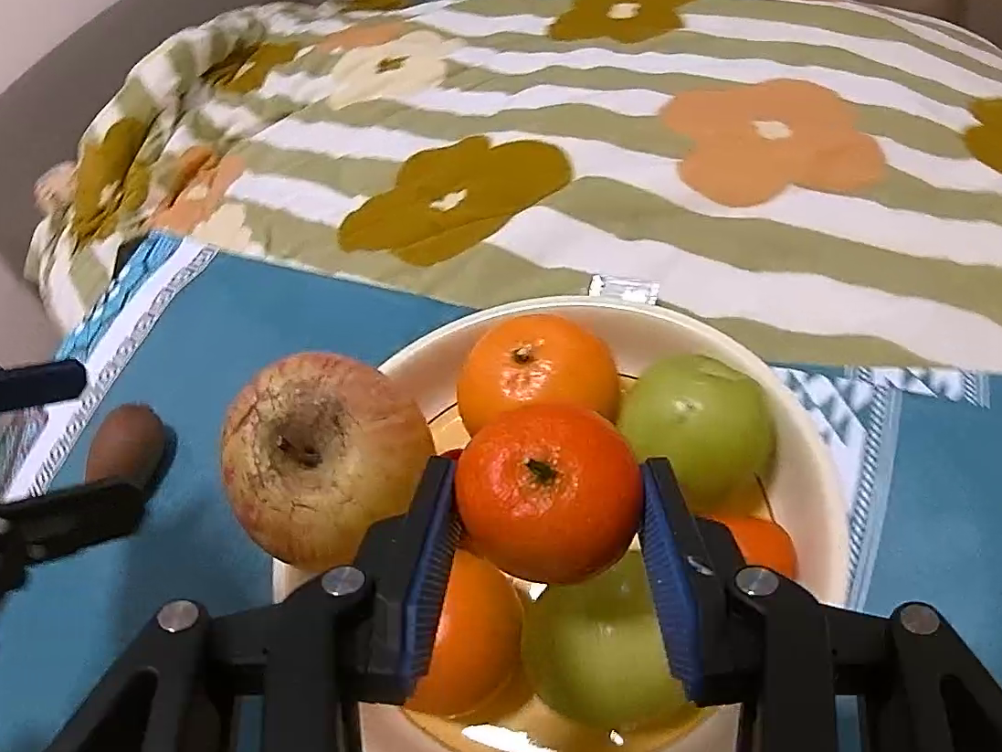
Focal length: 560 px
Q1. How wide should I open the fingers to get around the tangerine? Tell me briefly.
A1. The width of the tangerine is 3.7 centimeters.

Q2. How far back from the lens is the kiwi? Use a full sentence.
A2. As far as I can tell, the kiwi is 24.4 centimeters from the camera.

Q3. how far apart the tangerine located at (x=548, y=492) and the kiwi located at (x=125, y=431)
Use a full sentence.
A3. A straight line from the tangerine to the kiwi would be 27.5 centimeters long.

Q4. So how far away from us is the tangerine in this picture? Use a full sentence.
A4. The tangerine has a depth from the camera of 10.1 centimeters.

